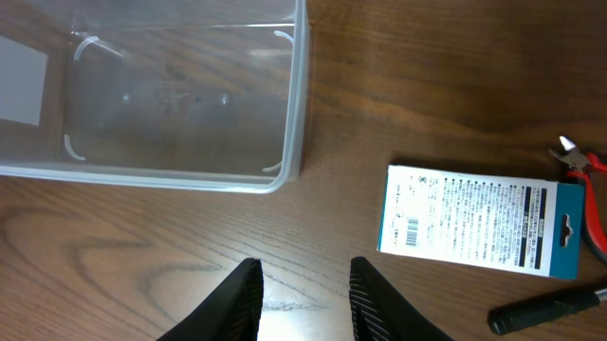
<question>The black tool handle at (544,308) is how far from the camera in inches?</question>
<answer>Roughly 9.8 inches.</answer>
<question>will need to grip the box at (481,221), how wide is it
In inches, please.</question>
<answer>Somewhere near 2.9 inches.</answer>
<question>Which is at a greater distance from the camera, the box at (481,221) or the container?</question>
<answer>Looks like the container.</answer>
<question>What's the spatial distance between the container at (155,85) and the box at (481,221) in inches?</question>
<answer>Looks like 13.8 inches.</answer>
